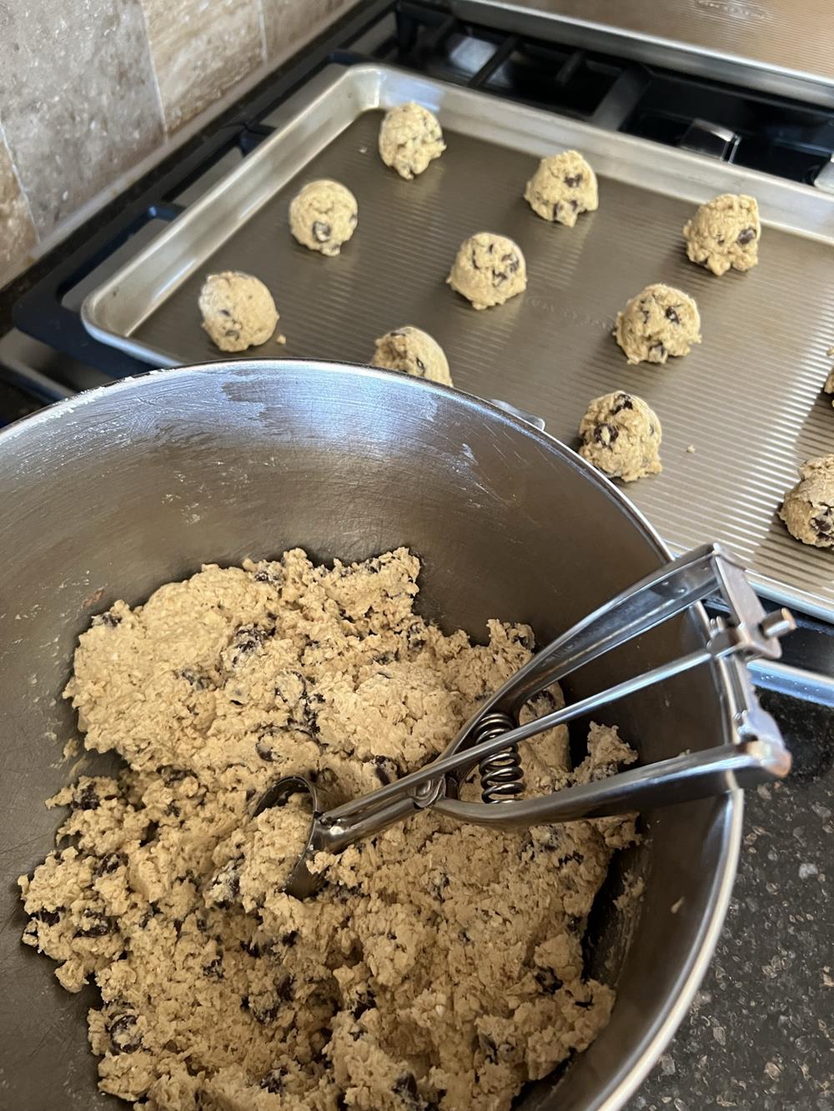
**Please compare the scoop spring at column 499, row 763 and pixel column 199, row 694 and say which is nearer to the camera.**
The scoop spring at column 499, row 763.

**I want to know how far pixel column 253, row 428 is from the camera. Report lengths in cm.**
Pixel column 253, row 428 sits about 49.5 cm away.

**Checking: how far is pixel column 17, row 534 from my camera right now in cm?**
Maybe 46.7 cm.

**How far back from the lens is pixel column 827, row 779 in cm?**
Its depth is about 52.0 cm.

